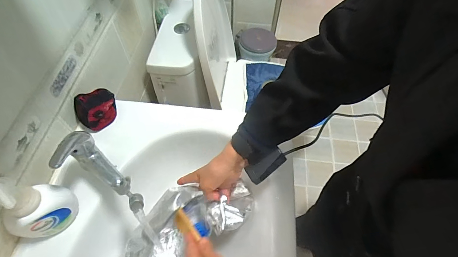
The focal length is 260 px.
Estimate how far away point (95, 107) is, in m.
0.541
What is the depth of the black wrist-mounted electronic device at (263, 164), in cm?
45.1
